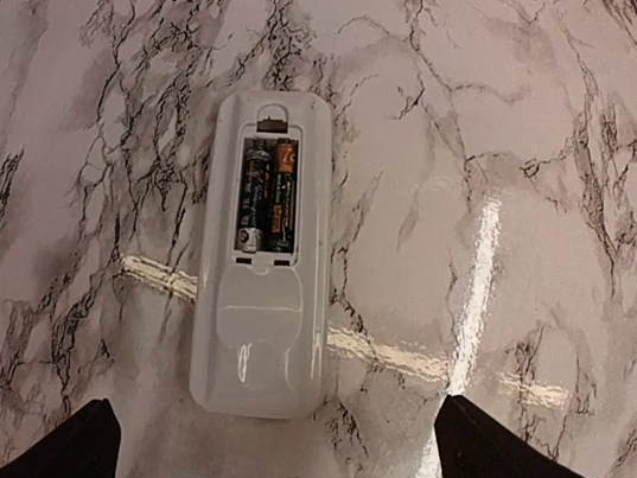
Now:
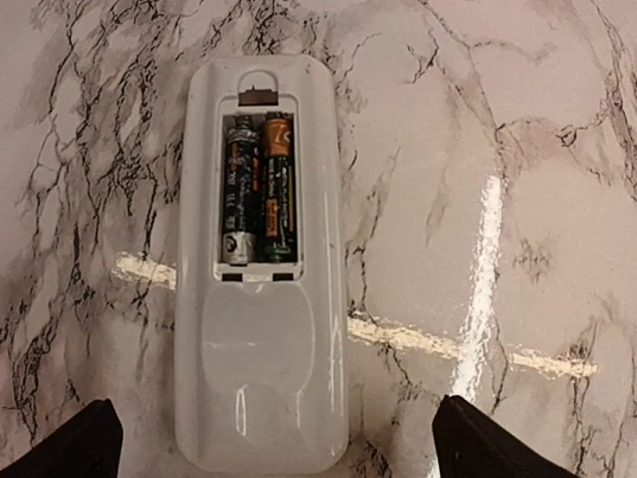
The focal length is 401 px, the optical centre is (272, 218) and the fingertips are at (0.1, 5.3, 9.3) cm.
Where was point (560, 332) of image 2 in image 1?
[508, 331]
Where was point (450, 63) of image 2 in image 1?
[432, 103]
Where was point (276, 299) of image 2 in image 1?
[276, 279]
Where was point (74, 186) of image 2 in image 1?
[117, 184]
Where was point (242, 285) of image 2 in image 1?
[251, 266]
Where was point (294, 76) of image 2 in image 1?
[301, 110]
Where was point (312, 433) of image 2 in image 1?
[296, 383]
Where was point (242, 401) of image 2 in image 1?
[244, 355]
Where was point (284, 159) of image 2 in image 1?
[289, 175]
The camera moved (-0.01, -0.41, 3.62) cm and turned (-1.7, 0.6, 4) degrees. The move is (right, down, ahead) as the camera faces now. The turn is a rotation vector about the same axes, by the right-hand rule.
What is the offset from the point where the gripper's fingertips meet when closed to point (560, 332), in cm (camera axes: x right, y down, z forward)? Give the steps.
In image 1: (508, 331)
Lens distortion: too large to triangulate
Depth ≈ 11.6 cm
Right of the camera ≈ 10.5 cm
Down from the camera ≈ 4.2 cm
From the fingertips = (right, down, depth) − fingertips = (10.5, 4.2, 11.6) − (0.1, 5.3, 9.3) = (10.4, -1.1, 2.3) cm
Would the fingertips close on that exact spot? no
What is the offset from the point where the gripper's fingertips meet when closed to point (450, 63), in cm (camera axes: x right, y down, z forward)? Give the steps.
In image 1: (432, 103)
Lens distortion: too large to triangulate
Depth ≈ 14.7 cm
Right of the camera ≈ 7.4 cm
Down from the camera ≈ -6.4 cm
From the fingertips = (right, down, depth) − fingertips = (7.4, -6.4, 14.7) − (0.1, 5.3, 9.3) = (7.3, -11.7, 5.4) cm
Would the fingertips close on that exact spot? no
